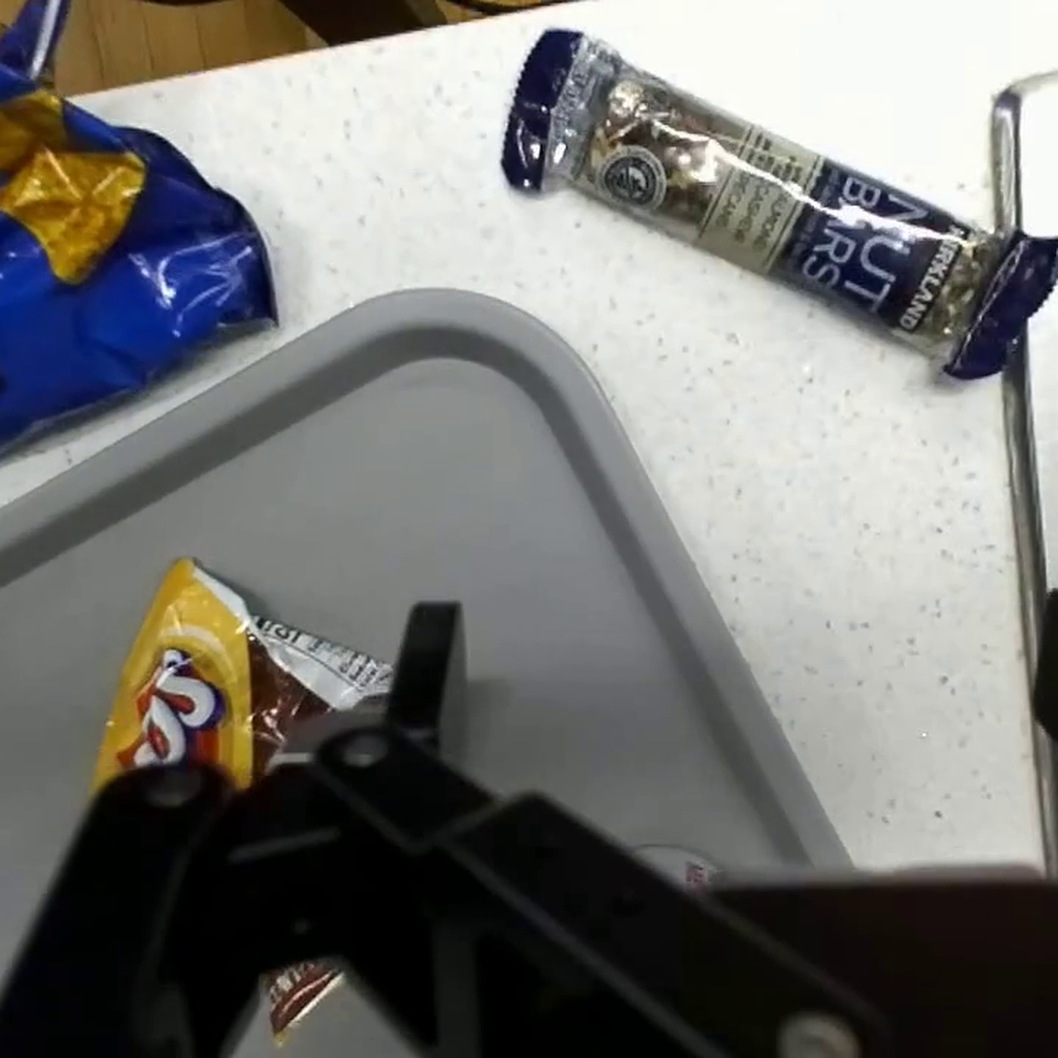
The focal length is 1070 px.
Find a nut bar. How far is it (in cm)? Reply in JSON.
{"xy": [761, 199], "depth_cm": 29.7}
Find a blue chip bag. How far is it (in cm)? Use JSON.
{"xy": [11, 266], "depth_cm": 29.1}
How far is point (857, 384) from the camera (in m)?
0.322
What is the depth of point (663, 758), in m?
0.344
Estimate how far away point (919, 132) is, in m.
0.309
